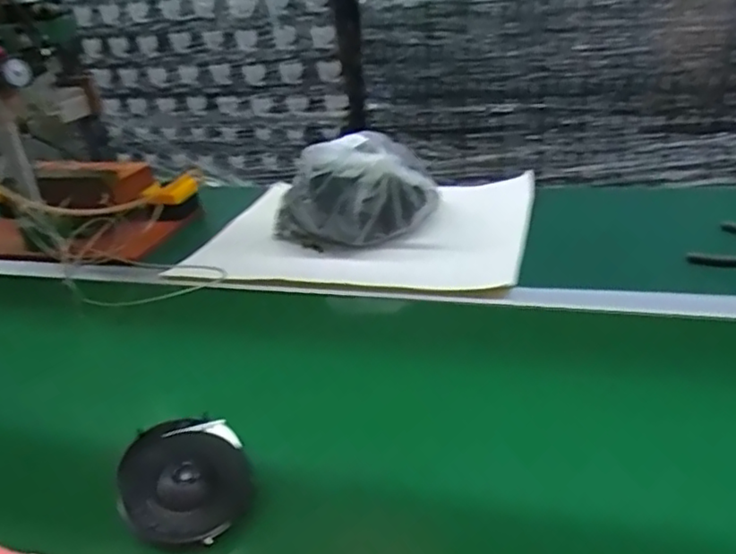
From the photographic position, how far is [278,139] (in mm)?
2460

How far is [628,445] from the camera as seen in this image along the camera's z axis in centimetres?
69.7

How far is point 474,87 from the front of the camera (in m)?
2.062

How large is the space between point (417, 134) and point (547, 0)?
59.6cm

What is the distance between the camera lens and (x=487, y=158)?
2.127 meters

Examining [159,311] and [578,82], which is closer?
[159,311]

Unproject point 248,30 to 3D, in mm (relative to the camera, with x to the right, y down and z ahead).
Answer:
(-416, -856, 2166)

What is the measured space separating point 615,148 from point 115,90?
6.573 feet

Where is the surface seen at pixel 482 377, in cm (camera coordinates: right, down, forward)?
(13.1, 11.5, 72.0)

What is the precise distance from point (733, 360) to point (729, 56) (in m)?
1.505

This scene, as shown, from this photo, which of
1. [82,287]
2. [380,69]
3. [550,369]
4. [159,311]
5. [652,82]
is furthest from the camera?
[380,69]

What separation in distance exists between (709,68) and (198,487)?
1.908 meters

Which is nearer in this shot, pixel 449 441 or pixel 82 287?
pixel 449 441

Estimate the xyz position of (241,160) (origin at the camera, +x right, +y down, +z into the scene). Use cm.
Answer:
(-52.0, -47.7, 257.2)

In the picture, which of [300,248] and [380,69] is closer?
[300,248]

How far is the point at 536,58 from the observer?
194.3cm

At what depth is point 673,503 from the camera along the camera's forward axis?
0.666 meters

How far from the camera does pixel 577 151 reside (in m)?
2.032

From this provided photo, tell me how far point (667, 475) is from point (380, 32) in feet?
5.841

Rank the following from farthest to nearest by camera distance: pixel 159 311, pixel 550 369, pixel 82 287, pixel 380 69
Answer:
pixel 380 69, pixel 82 287, pixel 159 311, pixel 550 369

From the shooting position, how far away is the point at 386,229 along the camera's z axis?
0.888 metres

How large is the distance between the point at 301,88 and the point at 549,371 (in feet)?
5.927

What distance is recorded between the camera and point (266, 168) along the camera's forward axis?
2.536m
